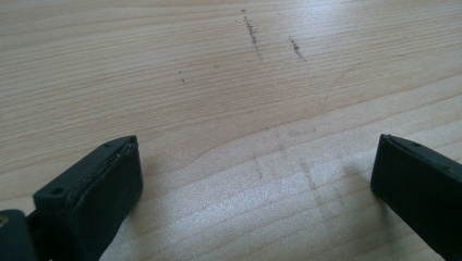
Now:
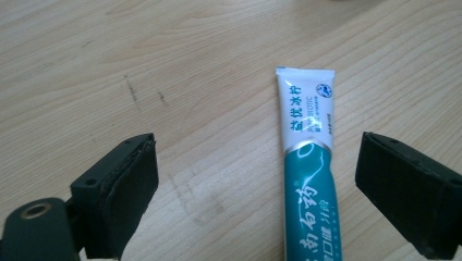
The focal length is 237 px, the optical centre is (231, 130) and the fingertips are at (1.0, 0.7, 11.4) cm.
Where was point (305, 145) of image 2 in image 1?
out of view
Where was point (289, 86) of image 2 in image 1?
out of view
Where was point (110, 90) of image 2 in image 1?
[219, 23]
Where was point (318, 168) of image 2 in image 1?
out of view
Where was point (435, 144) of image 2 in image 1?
out of view
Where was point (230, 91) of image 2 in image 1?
[405, 64]
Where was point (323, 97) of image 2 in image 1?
out of view
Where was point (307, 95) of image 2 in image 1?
out of view
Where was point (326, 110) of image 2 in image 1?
out of view
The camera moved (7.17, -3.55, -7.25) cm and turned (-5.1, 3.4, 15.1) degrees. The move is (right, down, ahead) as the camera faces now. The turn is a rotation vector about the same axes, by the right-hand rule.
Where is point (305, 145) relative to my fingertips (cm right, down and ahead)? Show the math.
Same point in image 1: out of view, so can't triangulate
Estimated depth ≈ 15.8 cm
Right of the camera = (x - centre x) · depth / focal length = (305 - 231) · 15.8 / 237 = 4.9 cm
Down from the camera = (y - centre y) · depth / focal length = (145 - 130) · 15.8 / 237 = 1.0 cm
Offset = (right, down, depth) - fingertips = (4.9, 1.0, 15.8) - (1.0, 0.7, 11.4) = (3.9, 0.3, 4.4) cm
Is that point where the fingertips would close? no
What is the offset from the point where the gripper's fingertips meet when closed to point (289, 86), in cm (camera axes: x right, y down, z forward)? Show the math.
Same point in image 1: out of view, so can't triangulate
Estimated depth ≈ 18.1 cm
Right of the camera = (x - centre x) · depth / focal length = (289 - 231) · 18.1 / 237 = 4.4 cm
Down from the camera = (y - centre y) · depth / focal length = (86 - 130) · 18.1 / 237 = -3.4 cm
Offset = (right, down, depth) - fingertips = (4.4, -3.4, 18.1) - (1.0, 0.7, 11.4) = (3.4, -4.1, 6.7) cm
Is that point where the fingertips would close? no
